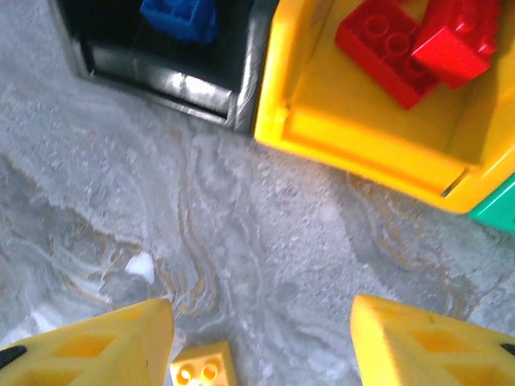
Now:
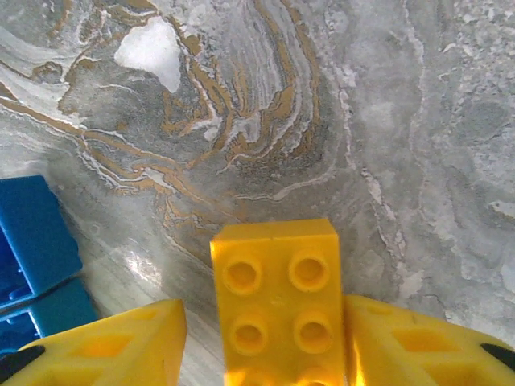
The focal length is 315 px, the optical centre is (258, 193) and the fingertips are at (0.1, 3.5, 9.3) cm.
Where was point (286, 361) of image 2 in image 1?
out of view
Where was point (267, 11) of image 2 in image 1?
[190, 247]
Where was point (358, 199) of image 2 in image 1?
[237, 329]
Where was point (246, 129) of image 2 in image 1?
[184, 298]
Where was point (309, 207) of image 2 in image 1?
[215, 334]
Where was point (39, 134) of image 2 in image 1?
[89, 304]
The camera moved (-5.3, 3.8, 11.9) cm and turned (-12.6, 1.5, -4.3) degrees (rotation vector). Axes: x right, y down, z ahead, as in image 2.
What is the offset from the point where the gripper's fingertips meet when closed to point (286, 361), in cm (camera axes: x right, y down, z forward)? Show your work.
In image 1: out of view, so can't triangulate
Depth ~ 8.1 cm
Right of the camera = (x - centre x) * depth / focal length = (286 - 258) * 8.1 / 315 = 0.7 cm
Down from the camera = (y - centre y) * depth / focal length = (361 - 193) * 8.1 / 315 = 4.3 cm
Offset = (right, down, depth) - fingertips = (0.7, 4.3, 8.1) - (0.1, 3.5, 9.3) = (0.6, 0.8, -1.2) cm
Between the fingers? yes
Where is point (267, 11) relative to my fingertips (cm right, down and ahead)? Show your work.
In image 1: (190, 247)
Lens distortion: small
Without the rotation = (190, 247) rotated by (12.6, -1.5, 4.3) degrees = (181, 172)
Shift in y = 172 - 11 = 161 px
Pixels from centre = 172 - 193 = -21 px
Depth = (focal length * move down - pixels from centre * move ahead) / shift = (315 * 3.8 - (-21) * 11.9) / 161 = (1197 - (-249.9)) / 161 = 1446.9 / 161 = 9.0 cm
Right of the camera = (x - centre x) * depth / focal length = (267 - 258) * 9.0 / 315 = 0.3 cm
Down from the camera = (y - centre y) * depth / focal length = (11 - 193) * 9.0 / 315 = -5.2 cm
Offset = (right, down, depth) - fingertips = (0.3, -5.2, 9.0) - (0.1, 3.5, 9.3) = (0.2, -8.7, -0.3) cm
Between the fingers? no
